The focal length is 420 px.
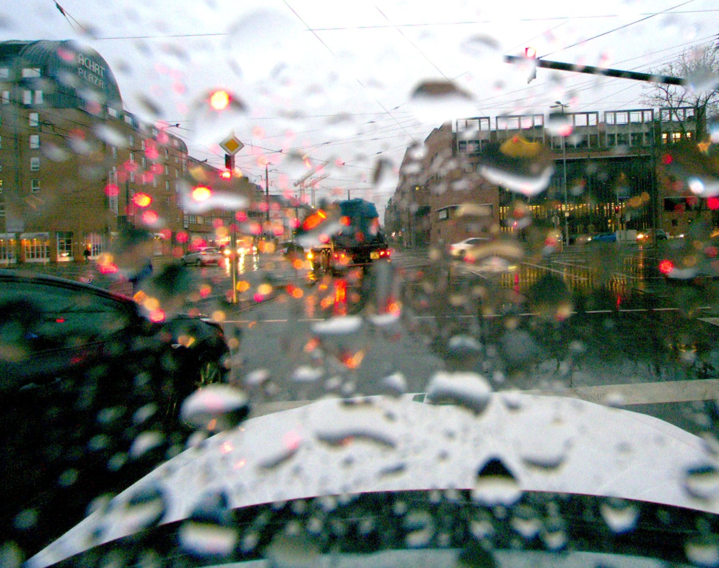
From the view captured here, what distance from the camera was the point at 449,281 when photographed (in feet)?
95.2

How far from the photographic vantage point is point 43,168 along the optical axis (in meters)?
60.0

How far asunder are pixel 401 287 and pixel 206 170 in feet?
33.9

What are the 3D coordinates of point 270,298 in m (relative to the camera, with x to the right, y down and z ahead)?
(-2.17, 0.33, 11.68)

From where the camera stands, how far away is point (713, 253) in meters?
11.6

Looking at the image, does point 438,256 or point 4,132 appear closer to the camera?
point 438,256

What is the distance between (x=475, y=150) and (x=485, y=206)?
8950 millimetres

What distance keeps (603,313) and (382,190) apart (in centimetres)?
1322

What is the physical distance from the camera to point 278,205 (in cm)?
1158

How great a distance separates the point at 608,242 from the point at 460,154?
29763 millimetres

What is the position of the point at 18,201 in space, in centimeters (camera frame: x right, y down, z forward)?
(-3820, -973, 5626)

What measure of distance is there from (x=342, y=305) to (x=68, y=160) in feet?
182

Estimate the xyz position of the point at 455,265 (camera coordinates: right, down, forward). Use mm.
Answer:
(6729, -1215, 28801)

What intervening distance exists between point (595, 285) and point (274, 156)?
1424 inches

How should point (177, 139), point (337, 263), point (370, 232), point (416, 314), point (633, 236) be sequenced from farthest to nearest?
point (633, 236) > point (370, 232) > point (337, 263) > point (177, 139) > point (416, 314)

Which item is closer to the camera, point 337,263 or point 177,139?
point 177,139

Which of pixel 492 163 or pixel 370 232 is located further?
pixel 492 163

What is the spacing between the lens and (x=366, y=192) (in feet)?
62.8

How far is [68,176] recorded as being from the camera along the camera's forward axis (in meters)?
59.7

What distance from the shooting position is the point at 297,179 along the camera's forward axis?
11.5 meters

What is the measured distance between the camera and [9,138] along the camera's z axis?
59.9 meters

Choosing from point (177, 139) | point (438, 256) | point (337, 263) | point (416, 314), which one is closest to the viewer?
point (416, 314)

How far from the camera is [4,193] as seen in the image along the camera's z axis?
61.0 meters
